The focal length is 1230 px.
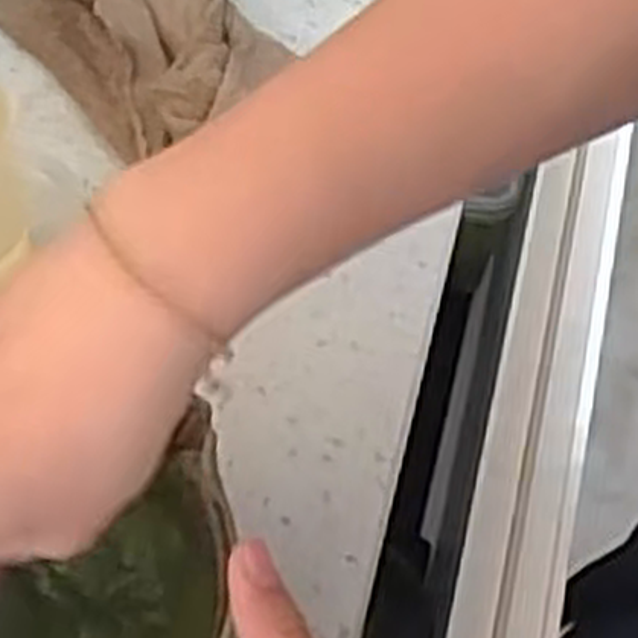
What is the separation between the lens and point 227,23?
474mm

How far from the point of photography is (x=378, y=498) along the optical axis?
16.79 inches

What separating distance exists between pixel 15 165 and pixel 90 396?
0.171 m

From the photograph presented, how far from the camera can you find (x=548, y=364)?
522 mm

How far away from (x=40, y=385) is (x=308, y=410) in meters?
0.184

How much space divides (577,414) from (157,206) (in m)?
0.286

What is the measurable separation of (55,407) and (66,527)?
0.114 ft

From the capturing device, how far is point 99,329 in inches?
10.23

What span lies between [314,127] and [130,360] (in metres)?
0.065

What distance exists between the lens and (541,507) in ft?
1.676

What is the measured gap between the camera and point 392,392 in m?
0.442

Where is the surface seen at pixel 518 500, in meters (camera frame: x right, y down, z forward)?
(0.079, 0.071, 0.518)

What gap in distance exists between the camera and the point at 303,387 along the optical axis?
0.440 metres

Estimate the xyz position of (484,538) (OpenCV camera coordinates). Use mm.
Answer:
(66, 88, 525)

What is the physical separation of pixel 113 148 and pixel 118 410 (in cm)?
23.1

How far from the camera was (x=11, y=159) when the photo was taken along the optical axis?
0.409 metres

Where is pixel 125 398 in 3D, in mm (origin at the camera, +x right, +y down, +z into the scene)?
(-42, 17, 266)

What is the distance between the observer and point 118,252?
0.865ft
